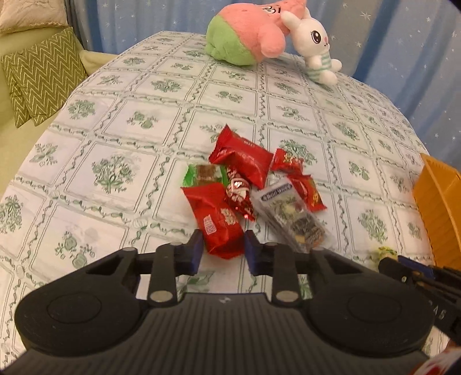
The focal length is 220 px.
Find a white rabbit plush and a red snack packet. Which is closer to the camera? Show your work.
White rabbit plush: at (309, 37), depth ≈ 33.6 cm
Red snack packet: at (234, 151), depth ≈ 20.8 cm
Comparison: 20.8 < 33.6
Closer: red snack packet
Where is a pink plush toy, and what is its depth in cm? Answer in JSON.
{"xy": [245, 33], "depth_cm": 31.8}
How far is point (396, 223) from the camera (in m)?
0.221
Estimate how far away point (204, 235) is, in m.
0.148
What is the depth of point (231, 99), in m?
0.307
